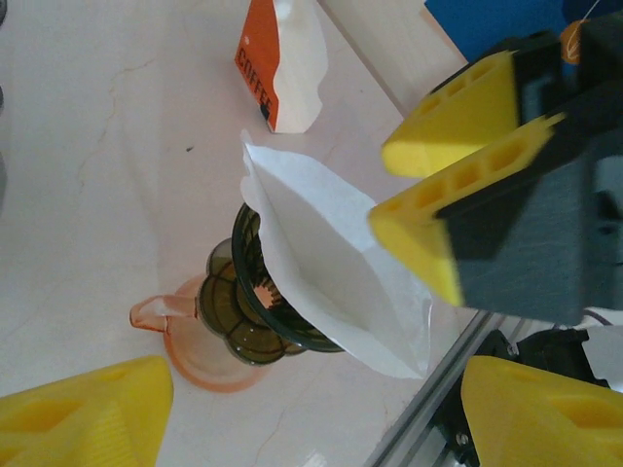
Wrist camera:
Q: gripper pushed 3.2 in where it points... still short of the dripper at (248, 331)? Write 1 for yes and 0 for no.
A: 1
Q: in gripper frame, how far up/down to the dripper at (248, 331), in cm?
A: down 9.6 cm
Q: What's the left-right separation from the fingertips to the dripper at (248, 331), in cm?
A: left 4.4 cm
